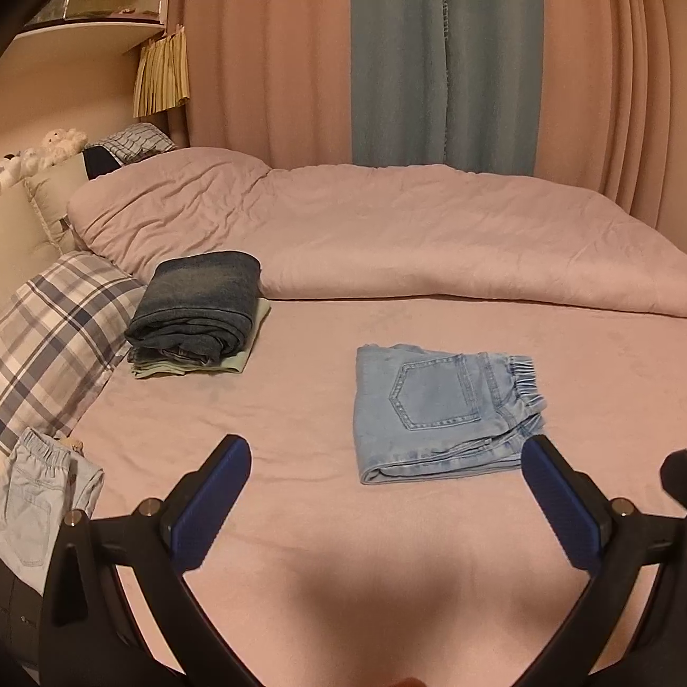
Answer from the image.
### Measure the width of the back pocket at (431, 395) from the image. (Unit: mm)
105 millimetres.

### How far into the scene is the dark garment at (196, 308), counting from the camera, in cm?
41.6 centimetres.

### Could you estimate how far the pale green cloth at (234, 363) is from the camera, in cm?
45.8 centimetres.

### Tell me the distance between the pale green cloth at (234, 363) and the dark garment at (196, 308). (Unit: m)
0.102 metres.

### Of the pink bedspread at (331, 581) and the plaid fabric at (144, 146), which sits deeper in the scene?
The plaid fabric.

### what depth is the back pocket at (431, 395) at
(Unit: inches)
15.7 inches.

